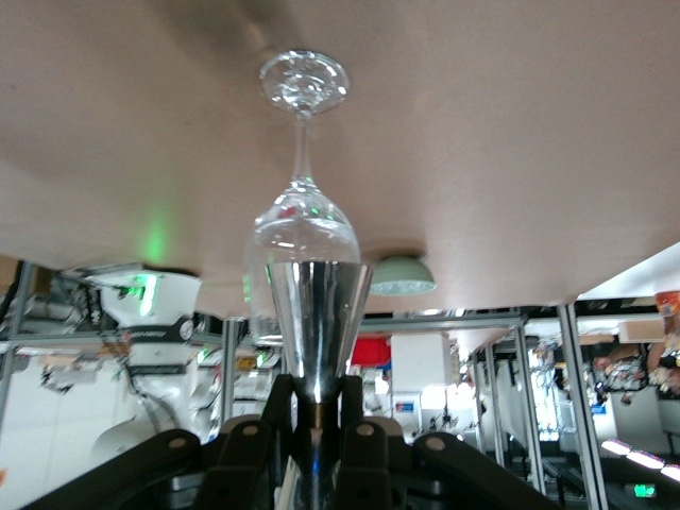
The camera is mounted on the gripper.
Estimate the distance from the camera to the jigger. 14.2 centimetres.
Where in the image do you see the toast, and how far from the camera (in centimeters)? No toast in view, so I can't say.
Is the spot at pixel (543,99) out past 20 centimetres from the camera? Yes.
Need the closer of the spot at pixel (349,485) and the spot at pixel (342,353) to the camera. The spot at pixel (349,485).
